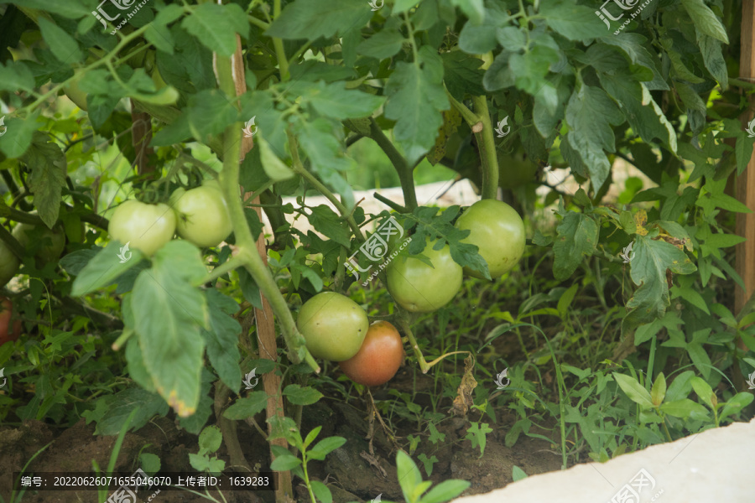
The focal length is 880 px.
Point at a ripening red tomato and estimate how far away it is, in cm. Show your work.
Position in the image: (376, 356)
Opposite edges: (357, 382), (395, 327)
Size in pixels = √((395 − 357)² + (382 − 327)²) = 67 px
Physical size ≈ 6.6 cm
Depth = focal length × physical size ÷ size in pixels = 880 × 6.6 ÷ 67 = 86.7 cm
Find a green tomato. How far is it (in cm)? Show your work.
Position in the image: (493, 235)
Opposite edges: (481, 199), (506, 272)
Size in pixels = √((506 − 481)² + (272 − 199)²) = 77 px
Physical size ≈ 7.4 cm
Depth = focal length × physical size ÷ size in pixels = 880 × 7.4 ÷ 77 = 84.6 cm
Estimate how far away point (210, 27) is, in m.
0.661
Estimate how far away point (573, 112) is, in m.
0.771
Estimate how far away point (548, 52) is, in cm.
69.6
